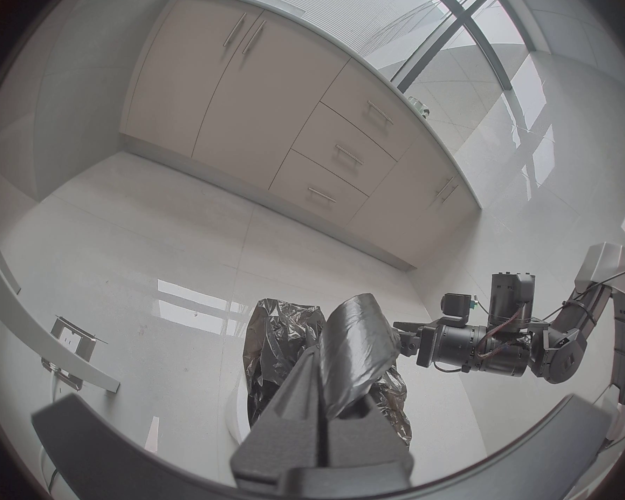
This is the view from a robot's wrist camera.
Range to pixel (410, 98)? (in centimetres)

85.2 cm.

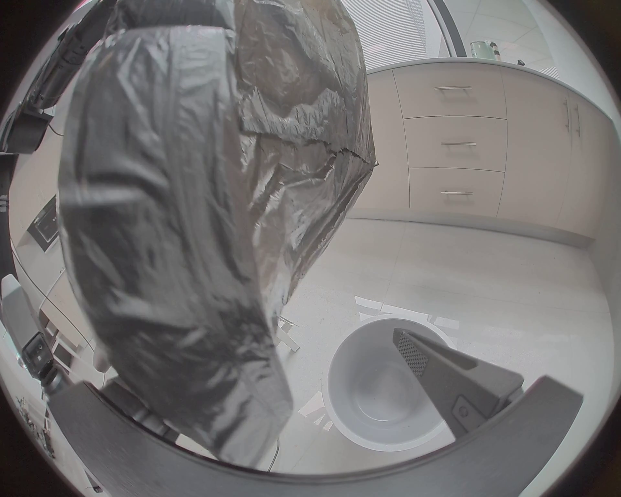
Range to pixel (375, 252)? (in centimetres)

79.3 cm.

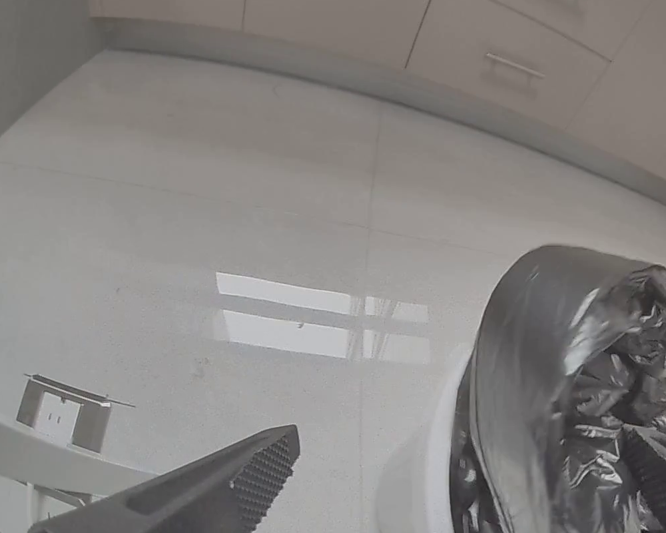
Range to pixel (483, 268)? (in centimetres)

54.6 cm.

